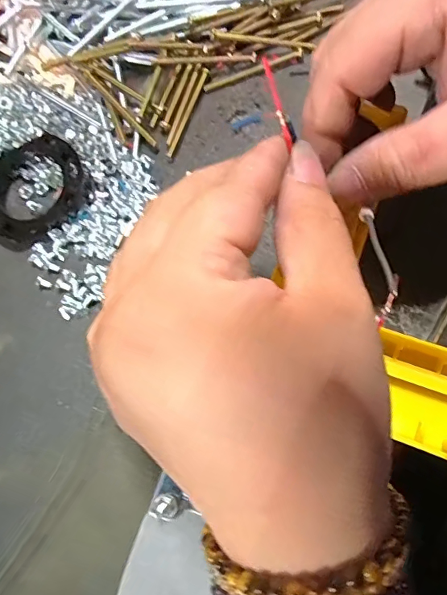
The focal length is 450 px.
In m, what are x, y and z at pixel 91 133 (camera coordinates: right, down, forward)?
(-0.068, -0.088, 0.255)

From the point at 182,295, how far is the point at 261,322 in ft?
0.06

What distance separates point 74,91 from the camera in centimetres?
26.4

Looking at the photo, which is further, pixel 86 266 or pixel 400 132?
pixel 86 266

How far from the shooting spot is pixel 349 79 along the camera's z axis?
0.14 m

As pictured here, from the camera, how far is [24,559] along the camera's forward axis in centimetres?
21.3

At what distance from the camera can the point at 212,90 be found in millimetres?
251

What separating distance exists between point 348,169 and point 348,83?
0.090 ft

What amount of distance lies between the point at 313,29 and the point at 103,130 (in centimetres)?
12.8

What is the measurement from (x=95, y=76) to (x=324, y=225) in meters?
0.19

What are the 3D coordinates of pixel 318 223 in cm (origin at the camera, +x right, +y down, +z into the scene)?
(2.8, -2.1, 12.6)

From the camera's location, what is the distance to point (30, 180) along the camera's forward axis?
258 millimetres

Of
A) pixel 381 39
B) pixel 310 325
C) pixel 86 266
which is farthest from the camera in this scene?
pixel 86 266

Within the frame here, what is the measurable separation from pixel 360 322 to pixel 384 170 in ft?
0.21

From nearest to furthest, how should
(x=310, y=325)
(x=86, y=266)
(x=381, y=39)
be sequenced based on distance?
(x=310, y=325) < (x=381, y=39) < (x=86, y=266)

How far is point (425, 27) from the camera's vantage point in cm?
12.4

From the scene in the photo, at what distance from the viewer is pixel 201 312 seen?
99 millimetres

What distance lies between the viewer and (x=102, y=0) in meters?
0.27

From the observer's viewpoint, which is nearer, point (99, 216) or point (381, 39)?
point (381, 39)

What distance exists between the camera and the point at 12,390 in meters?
0.23

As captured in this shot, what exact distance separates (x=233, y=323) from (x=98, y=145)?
0.19m

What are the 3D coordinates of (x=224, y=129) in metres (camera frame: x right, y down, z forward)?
(0.003, -0.088, 0.239)
